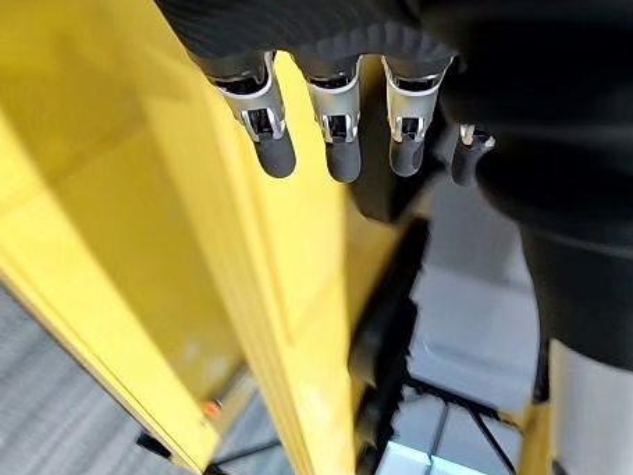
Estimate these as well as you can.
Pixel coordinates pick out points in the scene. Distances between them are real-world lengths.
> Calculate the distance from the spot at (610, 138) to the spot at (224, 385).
898 millimetres
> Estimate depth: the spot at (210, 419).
858 millimetres
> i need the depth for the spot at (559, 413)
80 millimetres
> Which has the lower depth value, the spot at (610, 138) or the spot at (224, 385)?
The spot at (610, 138)
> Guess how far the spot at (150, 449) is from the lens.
949 millimetres
